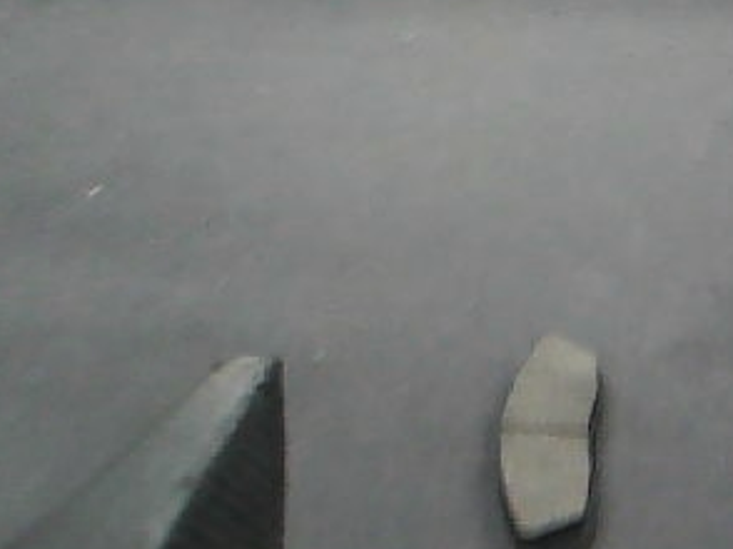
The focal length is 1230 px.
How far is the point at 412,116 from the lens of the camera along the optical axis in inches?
26.62

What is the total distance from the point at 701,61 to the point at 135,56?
0.339 m

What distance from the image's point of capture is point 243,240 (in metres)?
0.594

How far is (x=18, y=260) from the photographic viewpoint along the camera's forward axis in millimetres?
598

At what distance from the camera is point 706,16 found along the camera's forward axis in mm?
751

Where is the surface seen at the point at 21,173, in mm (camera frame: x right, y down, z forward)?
(-174, -53, 661)

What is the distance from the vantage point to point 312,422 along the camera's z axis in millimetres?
493

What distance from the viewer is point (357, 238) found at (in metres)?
0.588

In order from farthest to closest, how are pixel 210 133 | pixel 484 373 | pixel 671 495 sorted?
pixel 210 133 → pixel 484 373 → pixel 671 495

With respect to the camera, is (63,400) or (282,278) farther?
(282,278)

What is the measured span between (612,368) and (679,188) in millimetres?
139

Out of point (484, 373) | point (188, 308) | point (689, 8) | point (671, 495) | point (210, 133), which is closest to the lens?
point (671, 495)

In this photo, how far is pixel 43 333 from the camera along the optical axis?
0.554 m

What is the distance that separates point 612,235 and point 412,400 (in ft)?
0.454

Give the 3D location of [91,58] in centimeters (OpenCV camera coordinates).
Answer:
(-16.4, -13.0, 76.1)

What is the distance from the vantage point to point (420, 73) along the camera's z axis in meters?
0.716

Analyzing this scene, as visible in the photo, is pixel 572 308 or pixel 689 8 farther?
pixel 689 8

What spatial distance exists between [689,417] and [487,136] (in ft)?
0.753

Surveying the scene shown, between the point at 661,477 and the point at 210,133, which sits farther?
the point at 210,133

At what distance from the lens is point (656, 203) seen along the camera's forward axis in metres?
0.588

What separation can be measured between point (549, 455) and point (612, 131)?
251mm

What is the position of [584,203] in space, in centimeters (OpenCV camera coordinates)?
(10.5, -3.4, 59.4)

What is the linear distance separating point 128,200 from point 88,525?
0.550m
